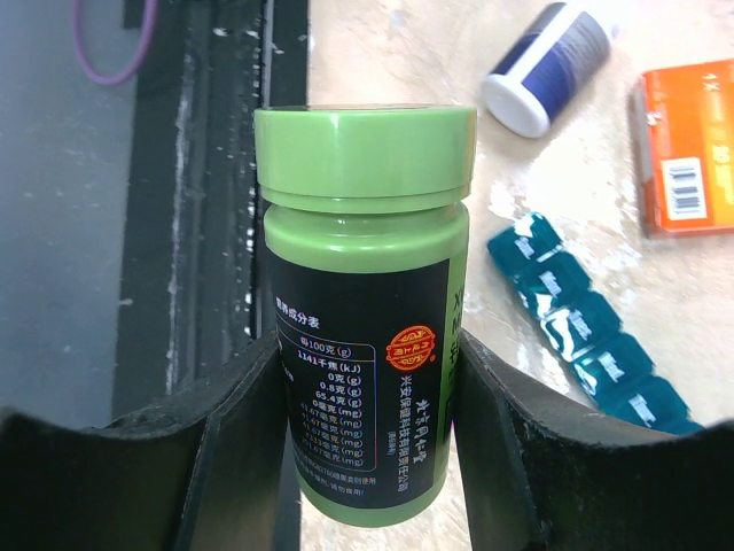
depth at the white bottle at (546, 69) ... 26 centimeters
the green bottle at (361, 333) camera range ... 10 centimeters
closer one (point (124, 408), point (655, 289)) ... Point (655, 289)
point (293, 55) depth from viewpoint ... 35 centimeters
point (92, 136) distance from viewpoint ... 38 centimeters
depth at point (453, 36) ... 32 centimeters
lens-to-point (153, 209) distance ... 36 centimeters
